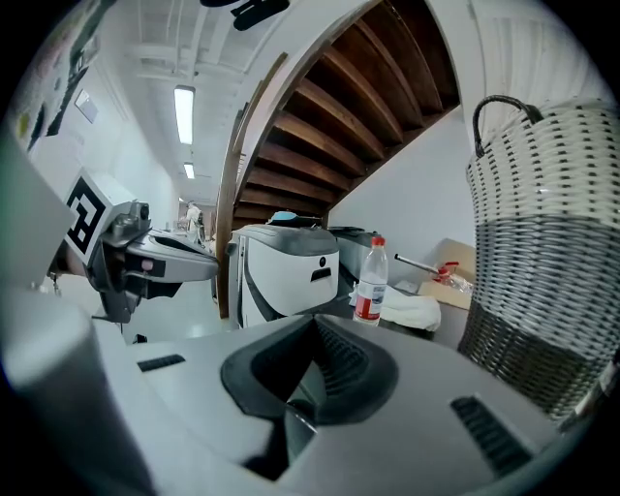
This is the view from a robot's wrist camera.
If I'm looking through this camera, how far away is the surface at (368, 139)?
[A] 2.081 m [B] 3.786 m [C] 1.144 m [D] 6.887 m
C
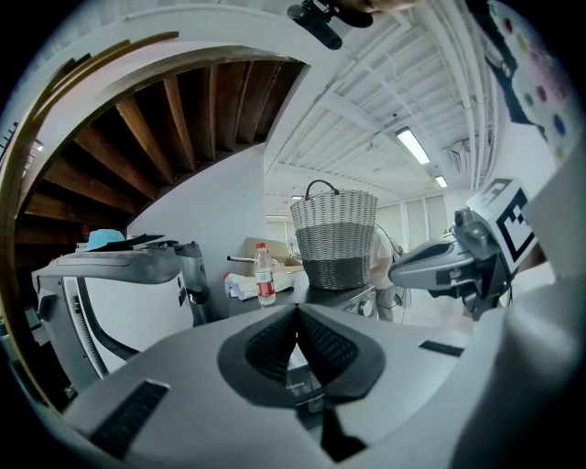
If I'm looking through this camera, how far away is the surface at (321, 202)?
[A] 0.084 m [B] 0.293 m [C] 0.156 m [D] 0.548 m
D
